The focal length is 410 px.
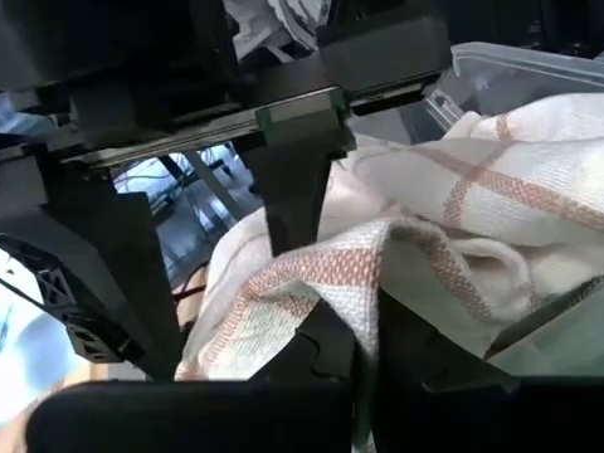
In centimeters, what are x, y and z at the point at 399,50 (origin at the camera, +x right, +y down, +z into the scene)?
(2.5, -4.5, 10.3)

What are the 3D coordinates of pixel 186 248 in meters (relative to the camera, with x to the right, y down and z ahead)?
(-0.581, 0.112, 2.075)

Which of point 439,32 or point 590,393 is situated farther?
point 439,32

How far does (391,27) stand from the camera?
0.10m

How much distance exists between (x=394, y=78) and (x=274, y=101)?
0.123ft

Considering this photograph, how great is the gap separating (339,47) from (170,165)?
2.66m

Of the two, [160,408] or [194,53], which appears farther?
[194,53]

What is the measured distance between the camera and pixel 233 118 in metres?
0.13

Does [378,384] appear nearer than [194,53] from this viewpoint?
Yes

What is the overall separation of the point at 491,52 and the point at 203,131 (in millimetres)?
258

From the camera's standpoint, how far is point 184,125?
0.14 metres

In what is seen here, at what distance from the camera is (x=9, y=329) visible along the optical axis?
112.24 inches

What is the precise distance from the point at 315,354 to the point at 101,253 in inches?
4.10

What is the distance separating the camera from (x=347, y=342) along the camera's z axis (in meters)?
0.07

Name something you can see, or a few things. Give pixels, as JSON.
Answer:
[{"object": "grid towel", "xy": [498, 189]}]

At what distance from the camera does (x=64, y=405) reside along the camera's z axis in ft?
0.12

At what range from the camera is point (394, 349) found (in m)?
0.07

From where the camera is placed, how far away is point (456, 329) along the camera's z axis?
0.13 m
